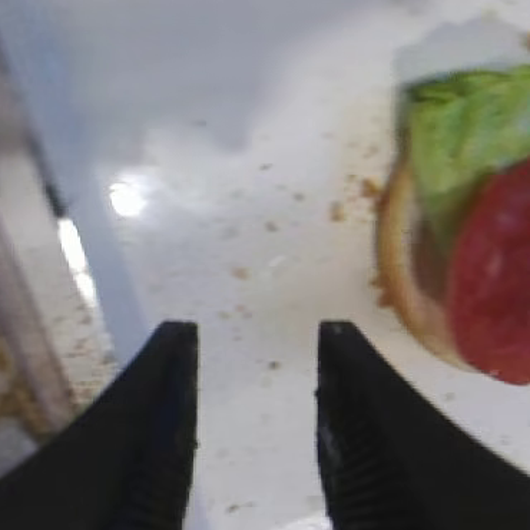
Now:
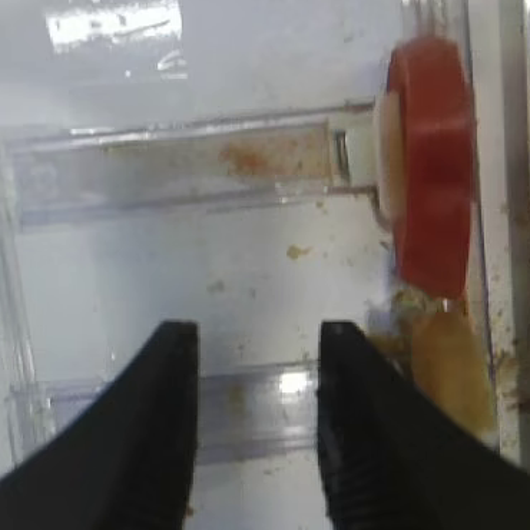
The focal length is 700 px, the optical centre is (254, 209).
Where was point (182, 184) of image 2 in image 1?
out of view
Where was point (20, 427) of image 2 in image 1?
out of view
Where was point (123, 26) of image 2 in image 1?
out of view
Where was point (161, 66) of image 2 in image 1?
out of view
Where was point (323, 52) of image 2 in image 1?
out of view
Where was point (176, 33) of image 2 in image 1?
out of view
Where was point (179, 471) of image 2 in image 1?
on the gripper
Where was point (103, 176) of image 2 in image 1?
out of view
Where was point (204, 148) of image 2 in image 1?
out of view
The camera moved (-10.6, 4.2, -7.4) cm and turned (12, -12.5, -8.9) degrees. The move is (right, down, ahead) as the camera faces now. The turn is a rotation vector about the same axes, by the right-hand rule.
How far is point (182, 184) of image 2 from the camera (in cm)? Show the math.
Same point in image 1: out of view, so can't triangulate
Estimated depth ≈ 26.6 cm
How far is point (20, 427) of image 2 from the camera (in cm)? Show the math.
Same point in image 1: out of view, so can't triangulate
Estimated depth ≈ 28.1 cm
